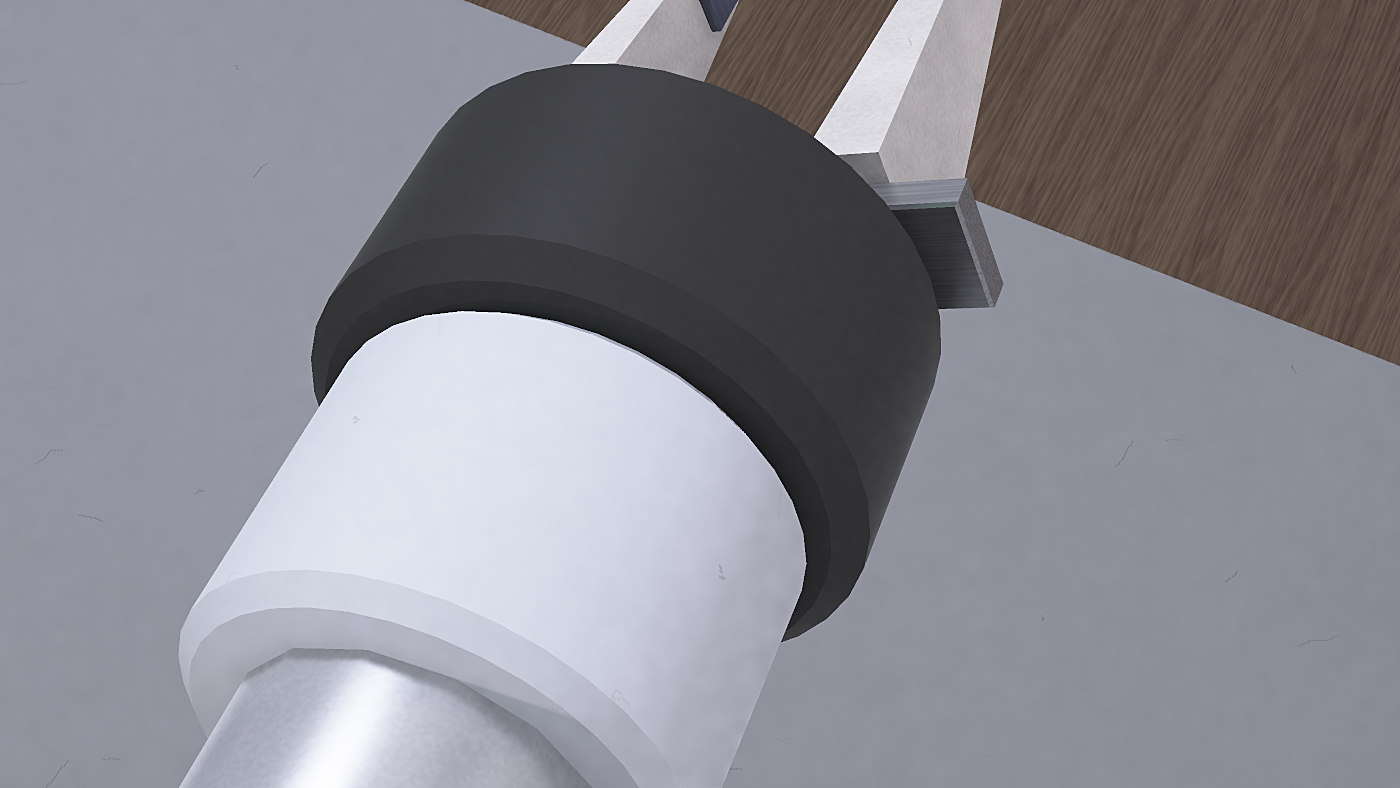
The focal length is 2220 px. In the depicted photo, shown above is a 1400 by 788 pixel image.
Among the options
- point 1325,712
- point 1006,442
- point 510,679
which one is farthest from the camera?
point 1006,442

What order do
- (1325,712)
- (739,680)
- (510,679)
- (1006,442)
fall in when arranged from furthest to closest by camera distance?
1. (1006,442)
2. (1325,712)
3. (739,680)
4. (510,679)

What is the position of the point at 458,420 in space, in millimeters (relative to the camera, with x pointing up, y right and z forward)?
(-3, -29, 264)

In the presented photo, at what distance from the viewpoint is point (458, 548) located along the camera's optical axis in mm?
251

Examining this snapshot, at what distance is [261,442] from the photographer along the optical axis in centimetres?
67.6

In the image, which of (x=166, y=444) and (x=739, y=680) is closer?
(x=739, y=680)

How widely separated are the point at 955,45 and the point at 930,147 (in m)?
0.023

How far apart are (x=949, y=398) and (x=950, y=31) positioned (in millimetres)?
348

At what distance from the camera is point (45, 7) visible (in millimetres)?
766

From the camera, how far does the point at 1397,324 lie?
161.6cm

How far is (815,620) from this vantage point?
1.014 feet

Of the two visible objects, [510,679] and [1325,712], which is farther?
[1325,712]

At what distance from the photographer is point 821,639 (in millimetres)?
641

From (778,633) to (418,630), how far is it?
0.184 feet

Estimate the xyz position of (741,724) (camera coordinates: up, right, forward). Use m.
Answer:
(-0.041, 0.005, 0.275)

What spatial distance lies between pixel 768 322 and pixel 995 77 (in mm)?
1496

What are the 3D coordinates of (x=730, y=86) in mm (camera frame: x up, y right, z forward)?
(240, 24, 1733)

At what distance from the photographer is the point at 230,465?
26.47 inches

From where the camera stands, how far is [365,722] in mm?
247

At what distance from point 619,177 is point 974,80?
0.090 m

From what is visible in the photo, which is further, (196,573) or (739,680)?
(196,573)

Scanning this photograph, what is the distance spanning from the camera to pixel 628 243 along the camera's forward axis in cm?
27.5
